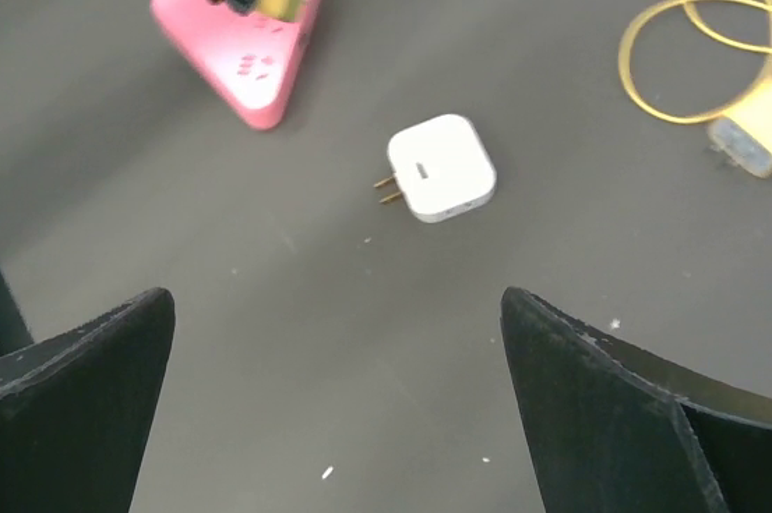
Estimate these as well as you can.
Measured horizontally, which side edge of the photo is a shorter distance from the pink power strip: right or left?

left

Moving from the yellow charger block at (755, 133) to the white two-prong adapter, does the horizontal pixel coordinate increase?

no

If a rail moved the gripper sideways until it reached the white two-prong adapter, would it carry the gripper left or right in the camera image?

right

